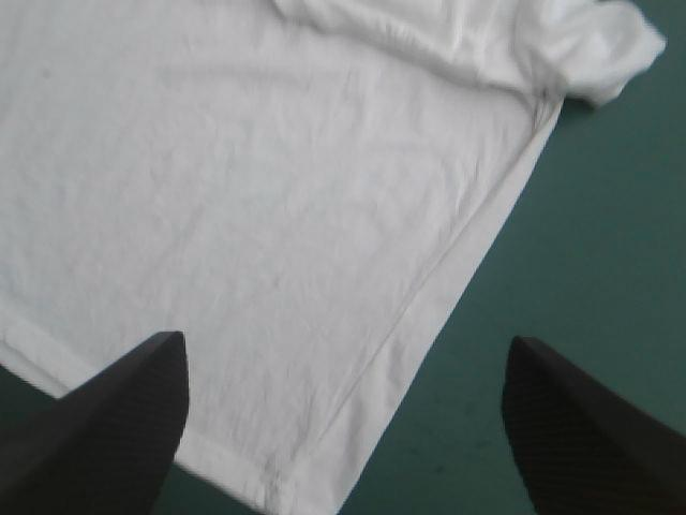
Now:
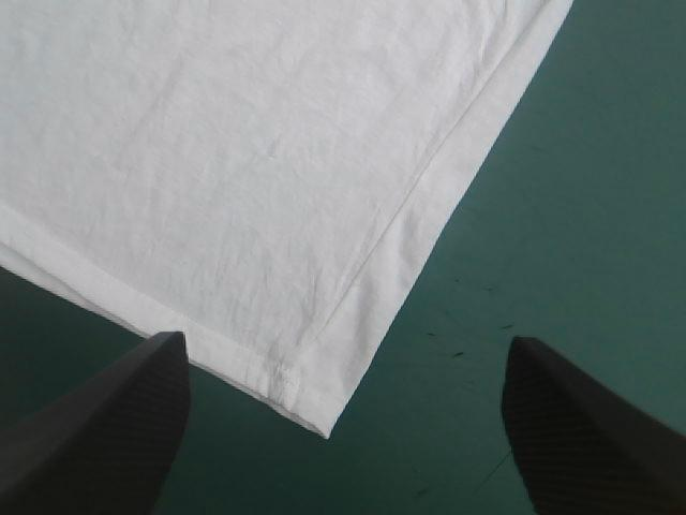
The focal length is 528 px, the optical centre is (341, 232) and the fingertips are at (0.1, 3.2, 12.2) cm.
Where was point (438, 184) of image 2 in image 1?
[421, 315]
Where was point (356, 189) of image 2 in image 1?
[349, 318]
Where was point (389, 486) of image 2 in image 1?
out of view
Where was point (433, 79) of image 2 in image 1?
[416, 228]
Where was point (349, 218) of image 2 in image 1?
[343, 343]
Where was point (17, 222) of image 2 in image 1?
[45, 343]
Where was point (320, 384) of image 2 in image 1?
[312, 496]
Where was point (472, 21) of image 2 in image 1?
[448, 182]
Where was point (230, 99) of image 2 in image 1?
[242, 239]
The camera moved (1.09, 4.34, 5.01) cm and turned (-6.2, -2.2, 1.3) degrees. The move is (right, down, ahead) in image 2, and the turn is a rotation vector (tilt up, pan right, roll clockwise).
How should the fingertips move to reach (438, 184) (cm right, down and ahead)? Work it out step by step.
Same point in image 1: (421, 315)
Lens distortion: small
Without the rotation = (421, 315) rotated by (6.2, 2.2, -1.3) degrees = (442, 256)
Disparity in y = 256 - 184 = 72 px
Pixels from centre = 256 - 232 = 24 px
Depth = (focal length * move down - pixels from centre * move ahead) / disparity = (528 * 4.34 - 24 * 5.01) / 72 = (2291.52 - 120.24) / 72 = 2171.28 / 72 = 30.2 cm
Right of the camera = (x - centre x) * depth / focal length = (438 - 341) * 30.2 / 528 = 5.5 cm
Down from the camera = (y - centre y) * depth / focal length = (184 - 232) * 30.2 / 528 = -2.7 cm
From the fingertips = (right, down, depth) - fingertips = (5.5, -2.7, 30.2) - (0.1, 3.2, 12.2) = (5.4, -5.9, 18.0) cm
Between the fingers? no
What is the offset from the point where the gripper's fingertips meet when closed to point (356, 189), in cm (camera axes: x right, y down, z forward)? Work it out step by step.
Same point in image 1: (349, 318)
Lens distortion: small
Without the rotation = (349, 318) rotated by (6.2, 2.2, -1.3) degrees = (370, 260)
Disparity in y = 260 - 189 = 71 px
Pixels from centre = 260 - 232 = 28 px
Depth = (focal length * move down - pixels from centre * move ahead) / disparity = (528 * 4.34 - 28 * 5.01) / 71 = (2291.52 - 140.28) / 71 = 2151.24 / 71 = 30.3 cm
Right of the camera = (x - centre x) * depth / focal length = (356 - 341) * 30.3 / 528 = 0.9 cm
Down from the camera = (y - centre y) * depth / focal length = (189 - 232) * 30.3 / 528 = -2.5 cm
From the fingertips = (right, down, depth) - fingertips = (0.9, -2.5, 30.3) - (0.1, 3.2, 12.2) = (0.8, -5.7, 18.1) cm
Between the fingers? no
